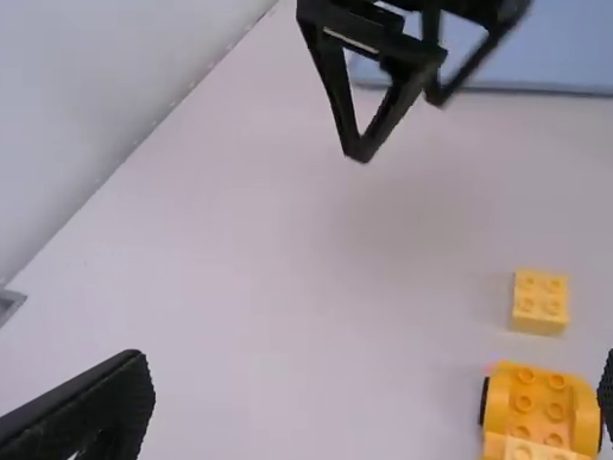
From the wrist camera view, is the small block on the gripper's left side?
nope
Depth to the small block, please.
29.3 cm
